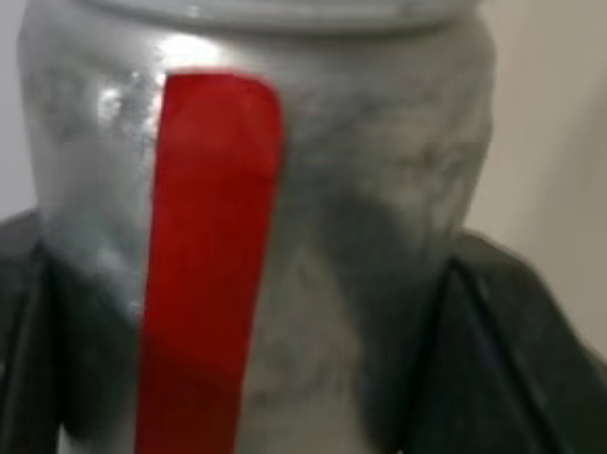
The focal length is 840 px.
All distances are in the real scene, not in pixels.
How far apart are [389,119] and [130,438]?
0.124ft

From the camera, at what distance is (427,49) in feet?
0.224

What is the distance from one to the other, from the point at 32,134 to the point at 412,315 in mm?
37

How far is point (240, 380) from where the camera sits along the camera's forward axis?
7.2 centimetres

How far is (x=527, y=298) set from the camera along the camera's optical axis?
7.7 centimetres

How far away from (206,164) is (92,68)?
0.039ft

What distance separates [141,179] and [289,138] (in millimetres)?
12

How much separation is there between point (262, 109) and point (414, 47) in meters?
0.014

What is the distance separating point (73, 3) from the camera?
0.213 feet

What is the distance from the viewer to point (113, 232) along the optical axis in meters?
0.066

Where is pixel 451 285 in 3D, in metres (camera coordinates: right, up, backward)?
(0.013, -0.005, -0.080)

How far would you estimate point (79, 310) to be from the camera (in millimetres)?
73

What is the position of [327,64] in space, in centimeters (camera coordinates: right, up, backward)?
(0.2, 1.2, -6.2)

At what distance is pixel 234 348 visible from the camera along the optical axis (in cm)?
7.1

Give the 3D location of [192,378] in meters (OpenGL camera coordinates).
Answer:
(-0.010, -0.013, -0.072)

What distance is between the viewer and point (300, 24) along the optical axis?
61 mm

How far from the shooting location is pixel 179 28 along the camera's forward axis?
61 millimetres
